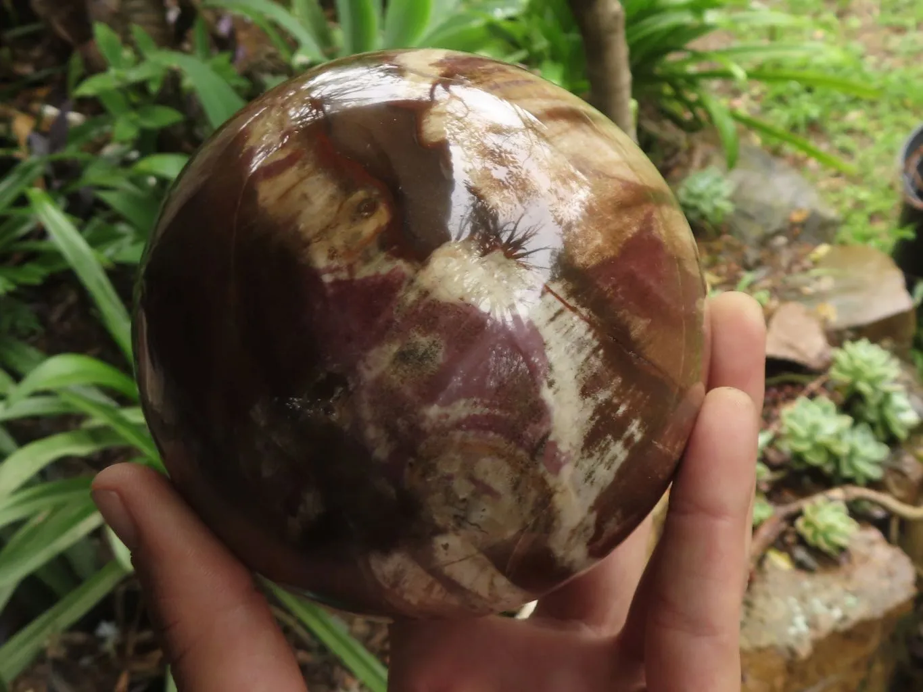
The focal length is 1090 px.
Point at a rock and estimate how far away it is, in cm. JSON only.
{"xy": [775, 201], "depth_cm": 107.7}
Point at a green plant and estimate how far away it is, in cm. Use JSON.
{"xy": [830, 441], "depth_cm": 84.7}
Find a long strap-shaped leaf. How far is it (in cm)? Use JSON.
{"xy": [85, 267], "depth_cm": 81.2}
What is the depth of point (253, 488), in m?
0.508
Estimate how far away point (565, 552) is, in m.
0.521
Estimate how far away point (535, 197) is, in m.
0.504
